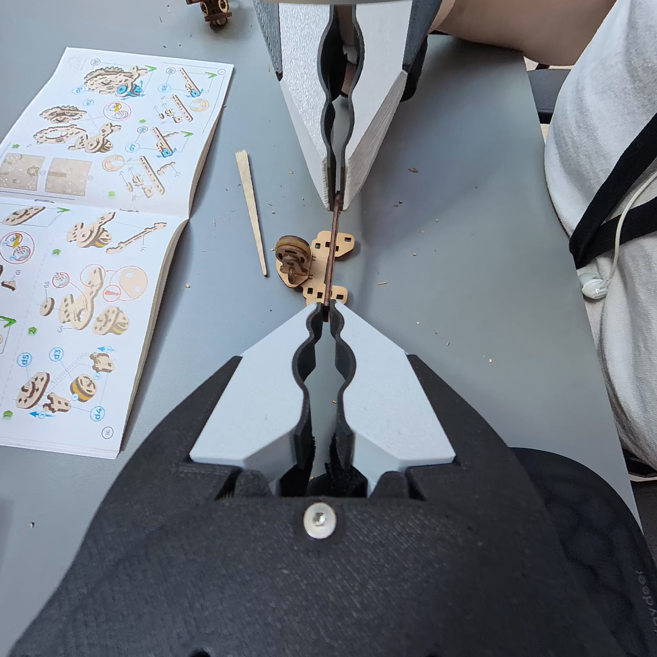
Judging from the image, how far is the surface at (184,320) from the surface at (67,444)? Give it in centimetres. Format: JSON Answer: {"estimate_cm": 8.8}
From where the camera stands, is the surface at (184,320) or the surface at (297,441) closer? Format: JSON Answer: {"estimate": "surface at (297,441)"}
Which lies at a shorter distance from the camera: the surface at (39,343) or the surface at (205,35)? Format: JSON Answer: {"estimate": "surface at (39,343)"}
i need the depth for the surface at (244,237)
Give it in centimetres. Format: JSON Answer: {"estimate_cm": 18.9}
